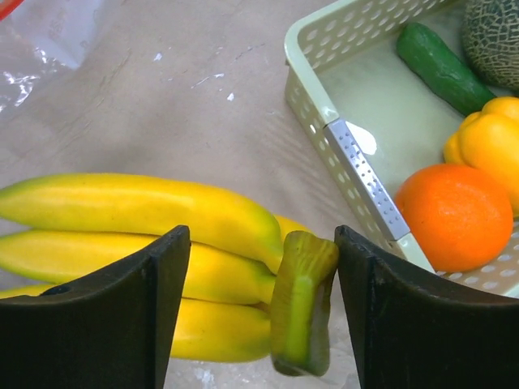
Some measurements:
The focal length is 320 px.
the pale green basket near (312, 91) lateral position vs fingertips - Right 3.0 centimetres.
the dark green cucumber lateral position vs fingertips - Right 14.8 centimetres.
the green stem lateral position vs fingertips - Right 1.4 centimetres.
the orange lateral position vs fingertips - Right 12.4 centimetres.
